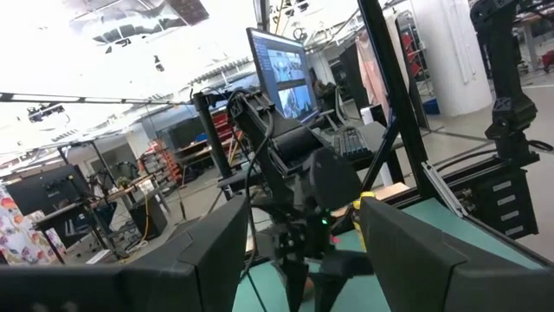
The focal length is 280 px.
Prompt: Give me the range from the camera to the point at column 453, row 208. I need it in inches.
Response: 24.4 inches

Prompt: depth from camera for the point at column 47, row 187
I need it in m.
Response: 3.625 meters

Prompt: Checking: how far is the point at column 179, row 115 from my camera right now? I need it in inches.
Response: 200.0 inches

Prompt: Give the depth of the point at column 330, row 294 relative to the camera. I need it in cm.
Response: 36.7 centimeters

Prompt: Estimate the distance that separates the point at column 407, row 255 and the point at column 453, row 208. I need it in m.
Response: 0.658 meters

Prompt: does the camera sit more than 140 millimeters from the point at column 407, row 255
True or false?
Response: false

